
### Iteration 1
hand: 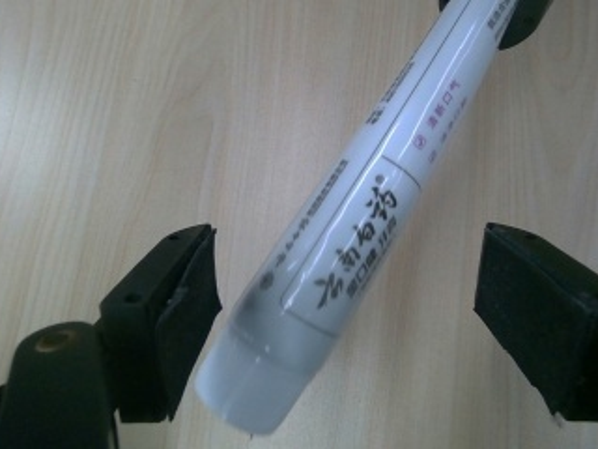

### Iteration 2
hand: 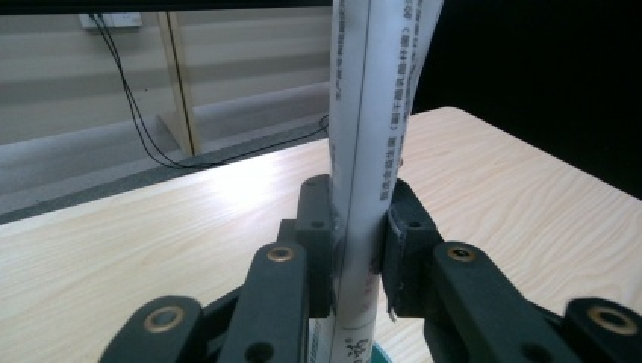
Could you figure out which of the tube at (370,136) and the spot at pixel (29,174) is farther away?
The spot at pixel (29,174)
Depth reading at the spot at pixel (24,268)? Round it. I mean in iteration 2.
28 cm
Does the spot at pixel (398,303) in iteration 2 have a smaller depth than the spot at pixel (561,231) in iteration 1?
Yes
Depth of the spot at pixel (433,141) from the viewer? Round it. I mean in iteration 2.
52 cm
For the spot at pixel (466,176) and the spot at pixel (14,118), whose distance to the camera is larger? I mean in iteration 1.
The spot at pixel (14,118)
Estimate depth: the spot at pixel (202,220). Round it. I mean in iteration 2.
35 cm
